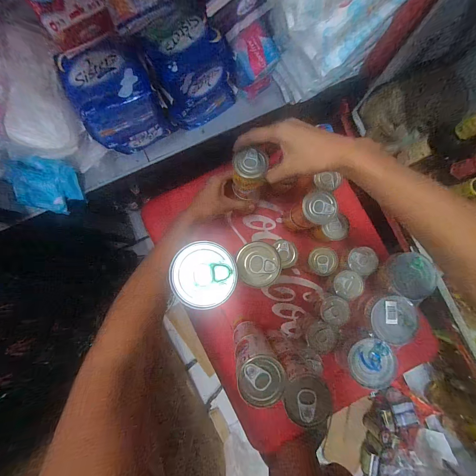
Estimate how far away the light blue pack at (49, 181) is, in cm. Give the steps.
Edge pixels: (6, 179), (82, 189)
True span ≈ 12.7 cm
Apparent span = sqrt((82 - 6)^2 + (189 - 179)^2) = 77 px
Focal length ≈ 240 px
Depth = focal length * true span / apparent span = 240 * 12.7 / 77 = 39.6 cm
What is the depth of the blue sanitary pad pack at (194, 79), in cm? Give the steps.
Edge pixels: (160, 22), (204, 125)
True span ≈ 17.7 cm
Apparent span = sqrt((204 - 160)^2 + (125 - 22)^2) = 112 px
Depth = focal length * true span / apparent span = 240 * 17.7 / 112 = 37.9 cm
